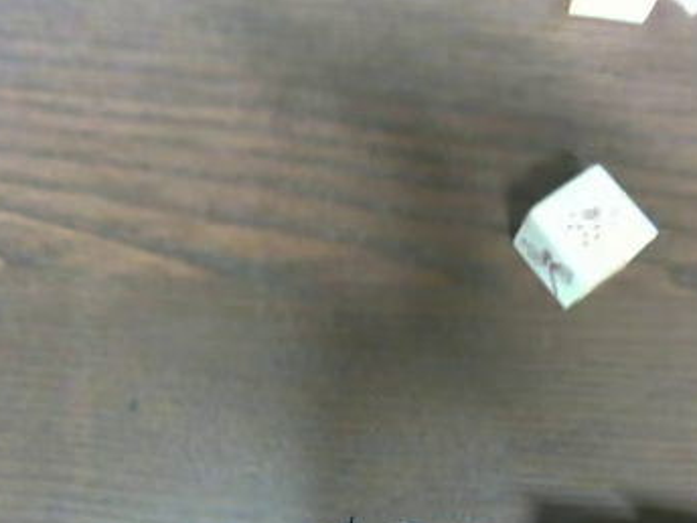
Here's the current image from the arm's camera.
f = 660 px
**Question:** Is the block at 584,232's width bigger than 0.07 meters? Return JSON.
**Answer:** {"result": false}

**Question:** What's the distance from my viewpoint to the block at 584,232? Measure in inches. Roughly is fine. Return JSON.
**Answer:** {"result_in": 8}

